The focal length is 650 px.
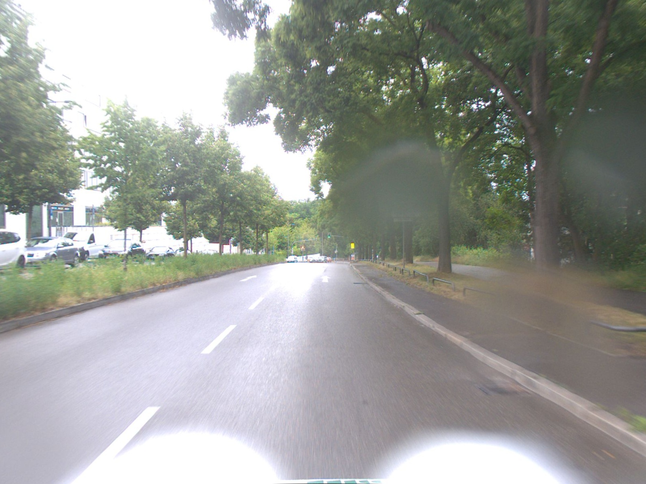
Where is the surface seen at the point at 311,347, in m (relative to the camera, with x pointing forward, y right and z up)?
(9.67, -0.17, -1.49)

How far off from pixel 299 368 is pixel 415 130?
14.6m

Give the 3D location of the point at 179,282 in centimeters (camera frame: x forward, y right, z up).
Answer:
(2256, -496, -132)

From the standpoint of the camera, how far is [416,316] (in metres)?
13.5

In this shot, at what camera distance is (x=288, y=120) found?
81.5 feet

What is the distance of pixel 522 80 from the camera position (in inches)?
525

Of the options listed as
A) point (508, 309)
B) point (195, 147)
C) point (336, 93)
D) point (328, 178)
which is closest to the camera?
point (508, 309)

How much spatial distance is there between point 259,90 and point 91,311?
35.1ft

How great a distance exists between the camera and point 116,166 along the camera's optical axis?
70.3 ft

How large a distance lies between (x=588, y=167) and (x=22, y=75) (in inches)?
770

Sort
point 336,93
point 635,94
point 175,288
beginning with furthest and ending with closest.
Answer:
point 336,93
point 175,288
point 635,94

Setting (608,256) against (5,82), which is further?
(608,256)

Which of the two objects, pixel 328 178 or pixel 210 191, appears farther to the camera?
pixel 328 178

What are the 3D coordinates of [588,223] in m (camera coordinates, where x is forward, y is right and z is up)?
(23.64, 9.64, 0.63)

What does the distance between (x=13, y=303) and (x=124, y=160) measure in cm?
1155

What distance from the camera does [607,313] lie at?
10706mm

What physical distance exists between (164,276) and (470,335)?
45.5 feet

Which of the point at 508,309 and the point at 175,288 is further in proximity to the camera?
the point at 175,288

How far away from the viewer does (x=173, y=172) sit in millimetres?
31795

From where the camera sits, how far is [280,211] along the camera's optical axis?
2213 inches

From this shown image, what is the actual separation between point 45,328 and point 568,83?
11332 millimetres

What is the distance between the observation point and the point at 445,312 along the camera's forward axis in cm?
1314

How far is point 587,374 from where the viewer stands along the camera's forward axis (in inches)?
274
